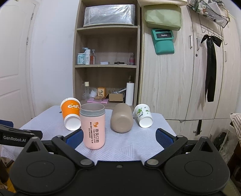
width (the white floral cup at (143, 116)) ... 5.8 cm
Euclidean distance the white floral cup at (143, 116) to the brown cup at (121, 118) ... 9.3 cm
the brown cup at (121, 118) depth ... 34.7 cm
